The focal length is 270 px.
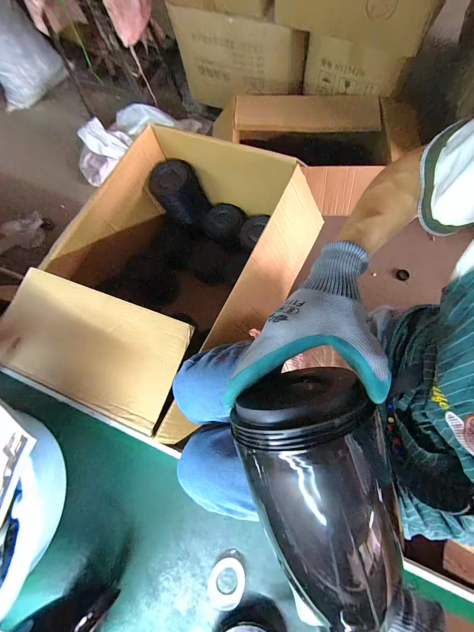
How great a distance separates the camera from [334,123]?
120.7cm

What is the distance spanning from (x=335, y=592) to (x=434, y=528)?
0.795 feet

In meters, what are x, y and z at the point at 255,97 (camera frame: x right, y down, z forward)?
(0.097, -1.052, 1.255)

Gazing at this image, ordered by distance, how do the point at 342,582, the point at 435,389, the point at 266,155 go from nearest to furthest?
the point at 342,582 → the point at 435,389 → the point at 266,155

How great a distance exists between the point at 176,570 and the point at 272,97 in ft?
5.55

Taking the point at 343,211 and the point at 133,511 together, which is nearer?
the point at 133,511

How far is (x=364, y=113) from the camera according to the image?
1197 millimetres

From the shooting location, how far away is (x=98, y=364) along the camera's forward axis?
0.53 metres

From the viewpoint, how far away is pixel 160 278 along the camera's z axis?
0.85 meters

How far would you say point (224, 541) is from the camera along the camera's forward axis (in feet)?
1.48

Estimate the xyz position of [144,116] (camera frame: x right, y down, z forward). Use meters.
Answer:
(-0.529, -1.175, 1.582)

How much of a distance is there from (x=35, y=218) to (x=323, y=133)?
5.427 ft

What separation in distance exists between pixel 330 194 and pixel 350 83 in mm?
536

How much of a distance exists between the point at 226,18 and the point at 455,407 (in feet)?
5.35

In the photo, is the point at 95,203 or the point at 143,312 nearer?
the point at 143,312

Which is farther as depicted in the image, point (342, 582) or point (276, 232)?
point (276, 232)

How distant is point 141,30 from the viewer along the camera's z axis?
1442 mm

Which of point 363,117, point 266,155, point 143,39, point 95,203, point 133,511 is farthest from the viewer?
point 143,39

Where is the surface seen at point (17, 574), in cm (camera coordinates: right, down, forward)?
(-28.9, 34.2, 38.1)

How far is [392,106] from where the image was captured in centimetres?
111.2

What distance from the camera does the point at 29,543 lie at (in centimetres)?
40.7

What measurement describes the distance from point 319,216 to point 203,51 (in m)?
1.24

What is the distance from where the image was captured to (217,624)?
0.41 m
